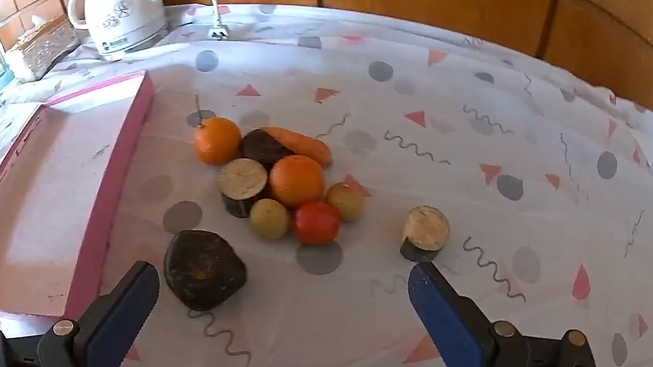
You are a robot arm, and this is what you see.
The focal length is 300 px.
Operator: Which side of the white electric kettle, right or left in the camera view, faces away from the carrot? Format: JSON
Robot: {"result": "left"}
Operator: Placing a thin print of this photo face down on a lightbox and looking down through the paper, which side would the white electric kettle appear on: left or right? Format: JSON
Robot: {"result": "right"}
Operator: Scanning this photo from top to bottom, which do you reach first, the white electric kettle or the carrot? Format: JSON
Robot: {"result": "the white electric kettle"}
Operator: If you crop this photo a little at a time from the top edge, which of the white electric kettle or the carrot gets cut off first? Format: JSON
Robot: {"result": "the white electric kettle"}
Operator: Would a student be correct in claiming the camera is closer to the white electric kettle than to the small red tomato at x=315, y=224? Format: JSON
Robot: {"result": "no"}
